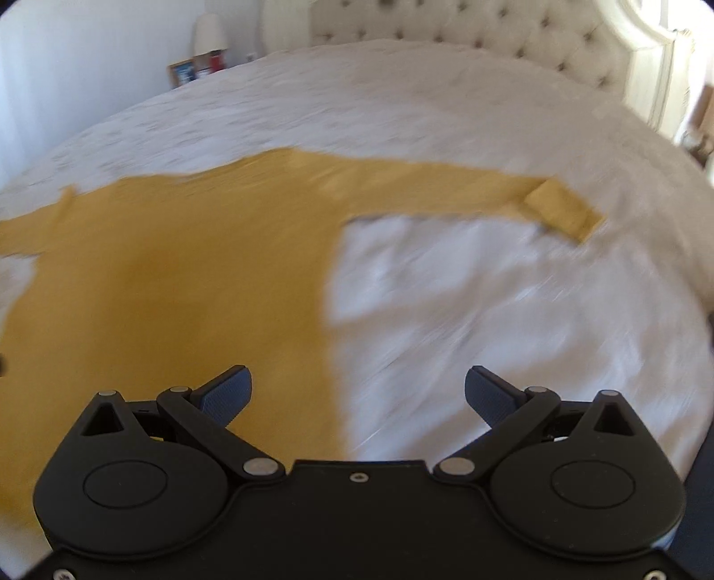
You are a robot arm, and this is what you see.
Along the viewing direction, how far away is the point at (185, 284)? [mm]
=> The point at (185, 284) sits about 244 mm away.
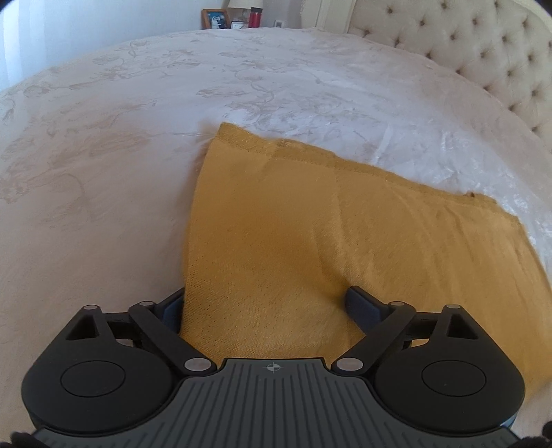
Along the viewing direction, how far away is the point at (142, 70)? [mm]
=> The point at (142, 70) sits about 332 mm away.
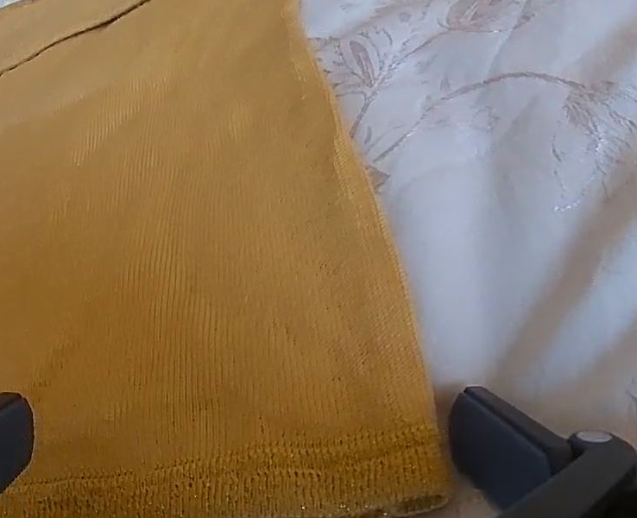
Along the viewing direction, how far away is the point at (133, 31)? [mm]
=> The point at (133, 31) sits about 304 mm away.
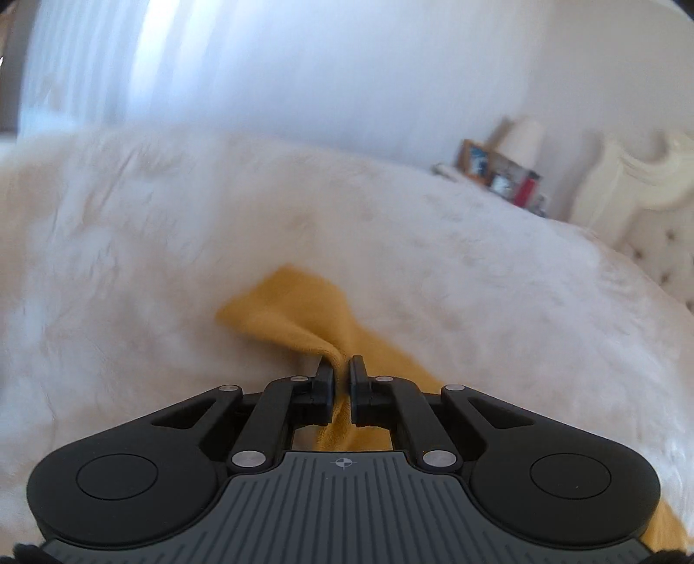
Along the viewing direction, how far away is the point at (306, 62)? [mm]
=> The point at (306, 62) sits about 830 mm away.
